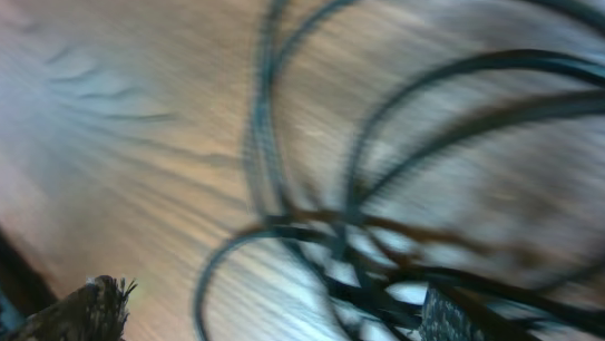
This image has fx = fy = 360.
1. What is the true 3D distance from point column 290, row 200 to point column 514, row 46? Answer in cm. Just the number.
10
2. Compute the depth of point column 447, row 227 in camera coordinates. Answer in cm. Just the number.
13
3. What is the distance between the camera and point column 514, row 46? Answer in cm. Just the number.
11
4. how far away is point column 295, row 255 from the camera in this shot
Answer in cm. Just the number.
16
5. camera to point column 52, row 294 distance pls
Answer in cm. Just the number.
29
